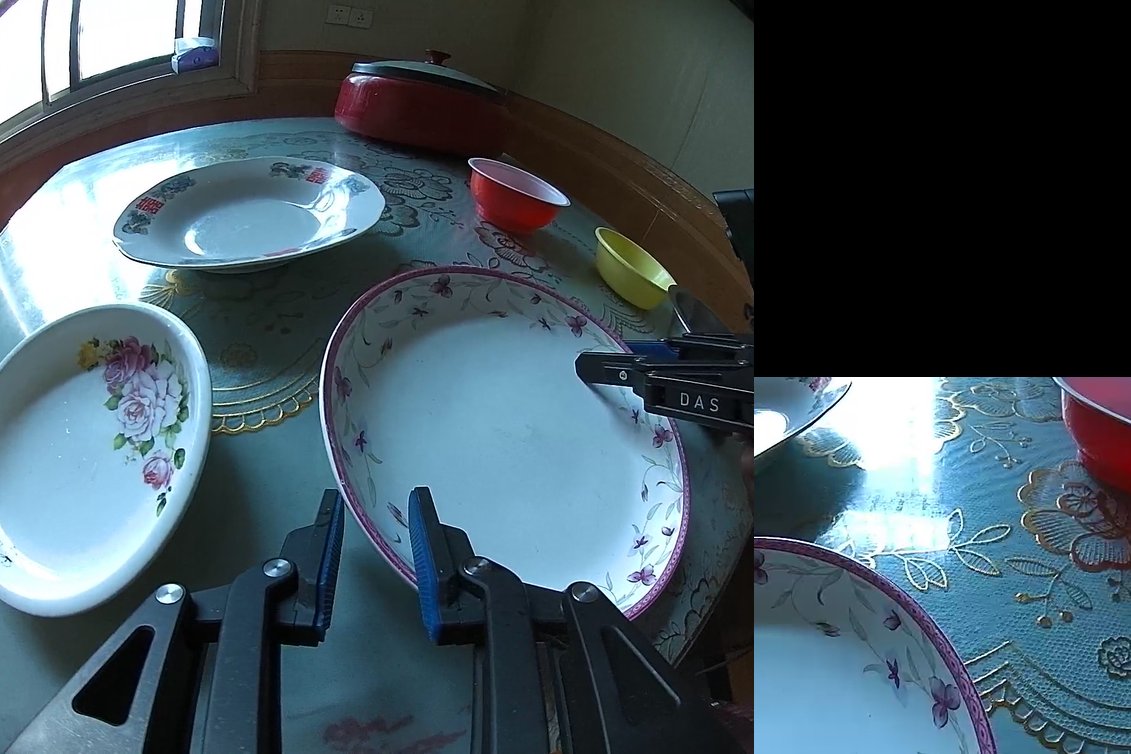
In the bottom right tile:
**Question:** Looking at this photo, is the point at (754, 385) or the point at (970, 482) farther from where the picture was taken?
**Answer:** point at (754, 385)

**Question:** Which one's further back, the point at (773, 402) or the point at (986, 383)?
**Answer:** point at (986, 383)

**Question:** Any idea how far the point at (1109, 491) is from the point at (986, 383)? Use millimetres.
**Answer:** 160

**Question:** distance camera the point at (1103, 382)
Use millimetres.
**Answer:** 252

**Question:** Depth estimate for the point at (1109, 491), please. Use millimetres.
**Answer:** 234

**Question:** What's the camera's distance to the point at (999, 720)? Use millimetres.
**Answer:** 142

